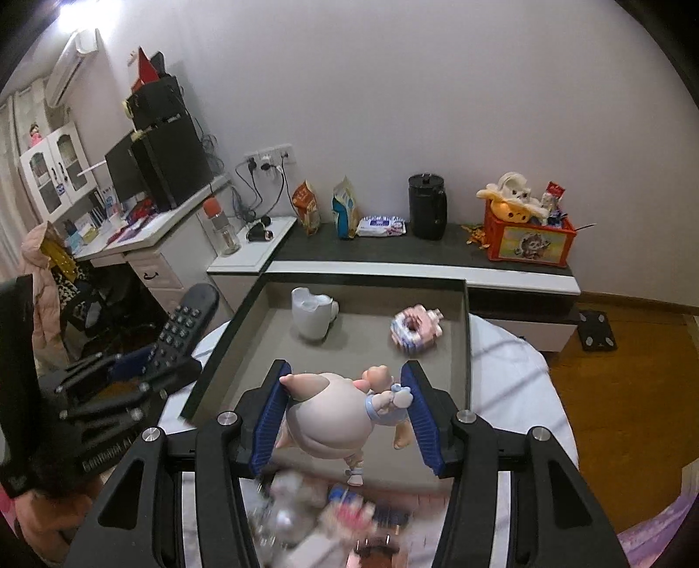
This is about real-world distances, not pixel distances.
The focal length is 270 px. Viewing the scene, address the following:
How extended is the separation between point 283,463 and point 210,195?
118.1 centimetres

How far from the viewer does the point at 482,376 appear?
26.3cm

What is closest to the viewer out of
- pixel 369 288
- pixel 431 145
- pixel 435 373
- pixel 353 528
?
pixel 353 528

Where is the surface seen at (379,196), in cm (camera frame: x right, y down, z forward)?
(14.4, -42.2, 104.3)

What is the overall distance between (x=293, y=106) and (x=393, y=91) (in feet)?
1.274

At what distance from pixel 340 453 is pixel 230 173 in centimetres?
134.0

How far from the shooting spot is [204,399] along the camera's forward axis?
0.267 metres

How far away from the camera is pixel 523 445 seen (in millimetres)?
61

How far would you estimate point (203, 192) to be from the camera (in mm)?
991

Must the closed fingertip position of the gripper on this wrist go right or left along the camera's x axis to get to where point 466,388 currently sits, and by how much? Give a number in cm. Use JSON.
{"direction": "right", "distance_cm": 11.0}

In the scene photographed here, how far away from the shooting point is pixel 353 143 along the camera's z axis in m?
0.908

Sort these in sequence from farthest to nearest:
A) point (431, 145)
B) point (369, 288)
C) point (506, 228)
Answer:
point (431, 145) → point (506, 228) → point (369, 288)

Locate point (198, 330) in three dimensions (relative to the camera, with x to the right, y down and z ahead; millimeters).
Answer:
(-102, 21, 167)

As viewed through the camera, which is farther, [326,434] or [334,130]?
[334,130]

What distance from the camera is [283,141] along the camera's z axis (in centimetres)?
96.2

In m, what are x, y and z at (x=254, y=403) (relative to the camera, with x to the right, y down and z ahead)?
(-0.031, 0.035, 0.083)

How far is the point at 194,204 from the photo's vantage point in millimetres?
951

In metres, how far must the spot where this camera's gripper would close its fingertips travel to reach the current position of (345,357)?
0.190

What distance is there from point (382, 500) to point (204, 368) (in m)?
0.233

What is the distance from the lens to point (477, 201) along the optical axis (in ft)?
3.051

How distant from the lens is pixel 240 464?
59 mm

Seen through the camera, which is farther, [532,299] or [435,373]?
[532,299]

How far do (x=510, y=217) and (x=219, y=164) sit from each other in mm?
1259

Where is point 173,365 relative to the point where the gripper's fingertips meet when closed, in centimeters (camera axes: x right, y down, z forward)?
(-11.1, 0.6, 1.6)

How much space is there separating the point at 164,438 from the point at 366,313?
0.310 metres

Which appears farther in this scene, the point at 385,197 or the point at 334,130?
the point at 385,197

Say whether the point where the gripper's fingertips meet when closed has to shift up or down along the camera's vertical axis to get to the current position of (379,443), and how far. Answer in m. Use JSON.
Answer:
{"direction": "down", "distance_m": 0.105}
